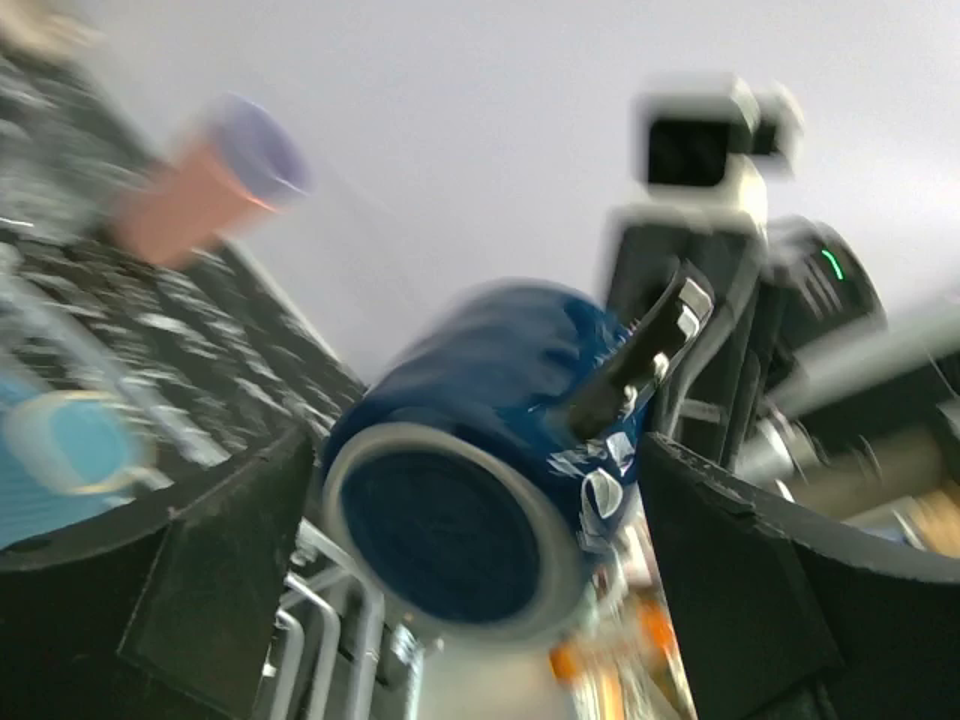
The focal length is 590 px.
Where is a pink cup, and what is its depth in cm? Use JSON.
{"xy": [242, 165], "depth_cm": 46.8}
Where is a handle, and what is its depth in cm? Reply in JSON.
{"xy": [624, 383], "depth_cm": 15.5}
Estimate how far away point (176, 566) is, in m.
0.079
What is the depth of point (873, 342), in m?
0.797
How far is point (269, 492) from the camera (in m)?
0.116
